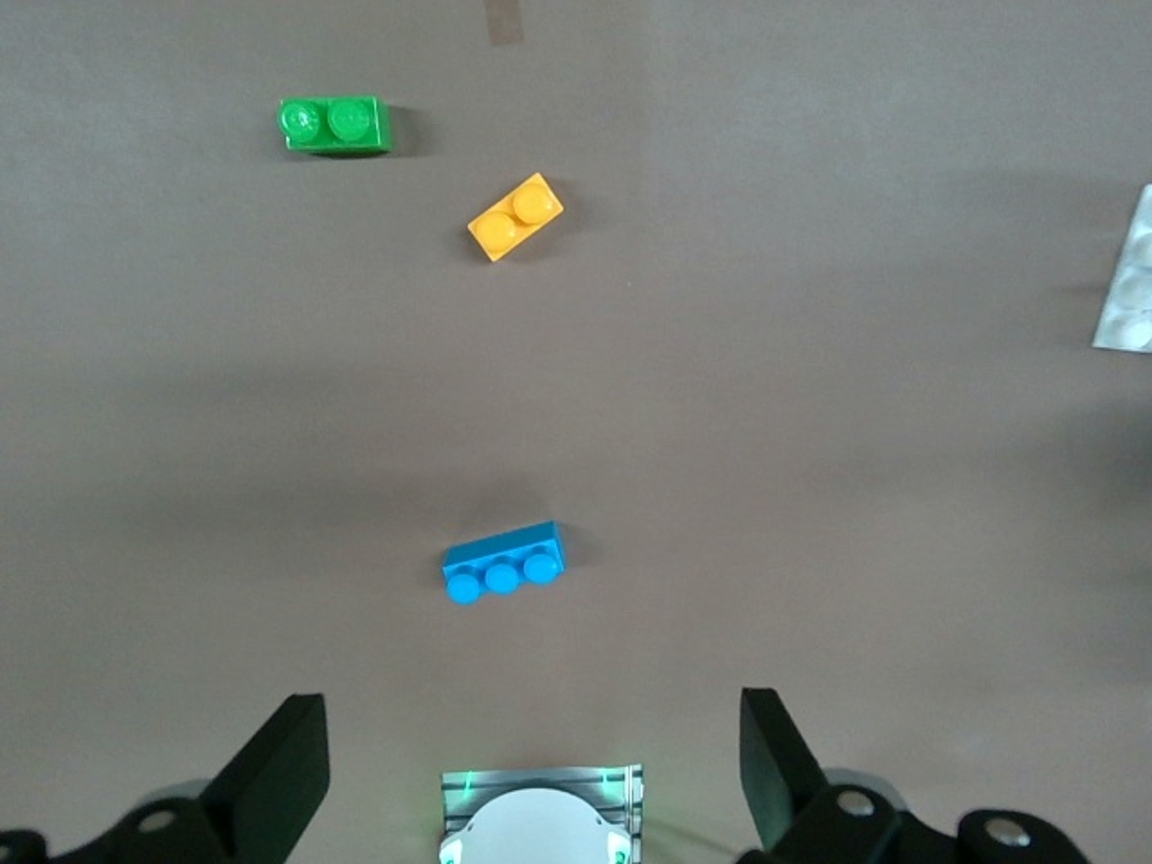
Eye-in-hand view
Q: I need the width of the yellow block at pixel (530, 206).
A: 30 millimeters.
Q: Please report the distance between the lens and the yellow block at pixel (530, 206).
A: 469 millimeters.
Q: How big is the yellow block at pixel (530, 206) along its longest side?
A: 61 millimeters.
